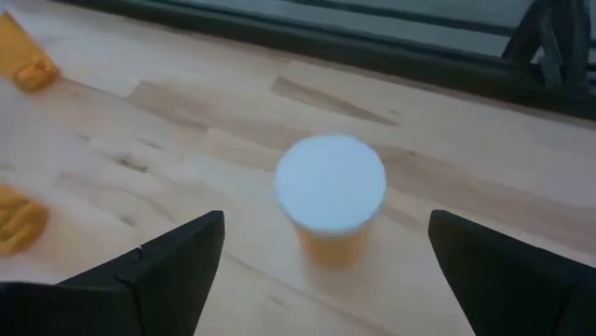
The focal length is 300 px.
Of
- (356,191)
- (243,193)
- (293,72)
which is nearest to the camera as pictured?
(356,191)

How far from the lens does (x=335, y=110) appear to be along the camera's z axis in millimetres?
225

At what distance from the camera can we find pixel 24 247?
194mm

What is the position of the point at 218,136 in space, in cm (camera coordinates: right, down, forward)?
(-6.0, -2.5, 22.4)

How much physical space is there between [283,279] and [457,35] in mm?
228

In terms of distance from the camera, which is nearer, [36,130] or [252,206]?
[252,206]

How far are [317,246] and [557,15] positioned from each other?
0.22m

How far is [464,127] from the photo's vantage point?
205 millimetres

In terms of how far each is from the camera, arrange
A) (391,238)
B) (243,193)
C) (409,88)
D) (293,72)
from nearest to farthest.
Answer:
(391,238)
(243,193)
(409,88)
(293,72)

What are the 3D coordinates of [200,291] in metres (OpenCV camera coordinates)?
(-0.029, 0.035, 0.088)

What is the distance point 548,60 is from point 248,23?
0.23 m

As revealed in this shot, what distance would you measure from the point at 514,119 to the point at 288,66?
173 mm

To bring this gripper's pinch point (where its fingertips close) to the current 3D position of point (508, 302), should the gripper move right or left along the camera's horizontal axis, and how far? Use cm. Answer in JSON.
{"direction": "right", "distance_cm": 4.0}

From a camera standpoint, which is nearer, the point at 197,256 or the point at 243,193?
the point at 197,256

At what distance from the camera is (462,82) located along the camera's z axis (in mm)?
220

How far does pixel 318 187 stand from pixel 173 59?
229mm

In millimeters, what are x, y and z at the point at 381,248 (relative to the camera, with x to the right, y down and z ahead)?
(46, 44, 169)

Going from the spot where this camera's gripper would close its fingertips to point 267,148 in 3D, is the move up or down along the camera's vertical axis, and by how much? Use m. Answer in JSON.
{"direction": "up", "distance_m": 0.034}

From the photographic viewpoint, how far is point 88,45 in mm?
306

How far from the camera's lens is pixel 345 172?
4.80 inches

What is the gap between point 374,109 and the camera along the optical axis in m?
0.22

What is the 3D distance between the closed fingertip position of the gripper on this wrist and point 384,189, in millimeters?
26

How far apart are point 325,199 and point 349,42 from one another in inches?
6.67

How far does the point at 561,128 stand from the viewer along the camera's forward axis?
0.20 metres

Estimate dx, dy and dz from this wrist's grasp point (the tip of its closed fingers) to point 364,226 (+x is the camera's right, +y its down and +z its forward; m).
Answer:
(0.014, 0.002, 0.004)

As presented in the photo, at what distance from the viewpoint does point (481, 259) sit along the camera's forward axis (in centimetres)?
8.0
